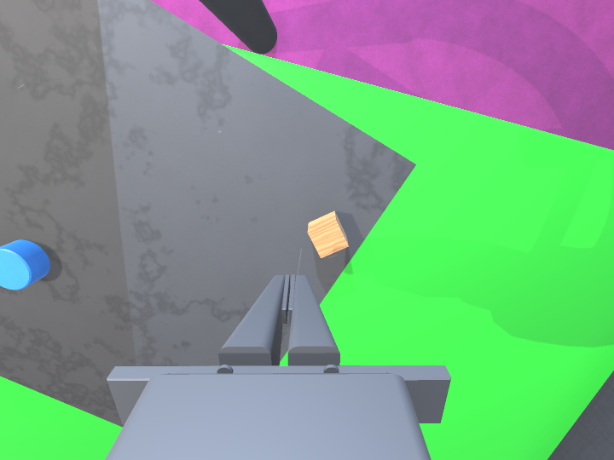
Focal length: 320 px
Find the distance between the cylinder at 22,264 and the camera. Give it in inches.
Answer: 10 inches
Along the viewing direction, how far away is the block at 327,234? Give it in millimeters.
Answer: 225 millimeters
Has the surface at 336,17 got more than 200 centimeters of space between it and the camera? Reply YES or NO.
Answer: NO
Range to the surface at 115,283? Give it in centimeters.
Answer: 27 centimeters
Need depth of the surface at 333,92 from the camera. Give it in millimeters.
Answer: 215 millimeters
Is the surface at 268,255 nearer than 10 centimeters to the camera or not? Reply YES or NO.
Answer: NO
